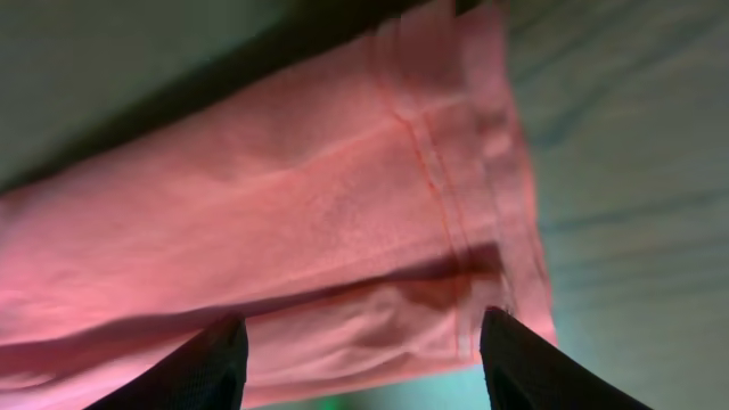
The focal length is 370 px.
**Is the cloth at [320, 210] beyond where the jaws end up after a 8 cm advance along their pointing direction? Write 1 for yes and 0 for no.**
0

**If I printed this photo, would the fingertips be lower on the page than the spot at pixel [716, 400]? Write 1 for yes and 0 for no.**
0.

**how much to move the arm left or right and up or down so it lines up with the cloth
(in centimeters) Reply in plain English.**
You point straight at the cloth after moving 1.5 cm to the left and 1.3 cm up.

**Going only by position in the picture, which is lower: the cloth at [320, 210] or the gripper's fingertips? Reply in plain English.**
The gripper's fingertips are lower in the picture.

